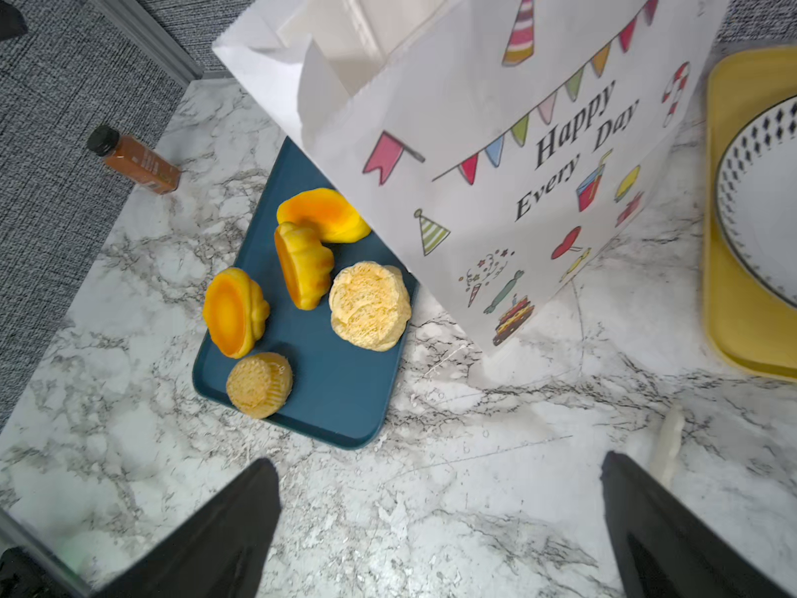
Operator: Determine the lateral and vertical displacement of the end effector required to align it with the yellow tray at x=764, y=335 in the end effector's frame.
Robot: 26.3 centimeters right, 6.4 centimeters down
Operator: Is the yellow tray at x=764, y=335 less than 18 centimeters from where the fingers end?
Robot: No
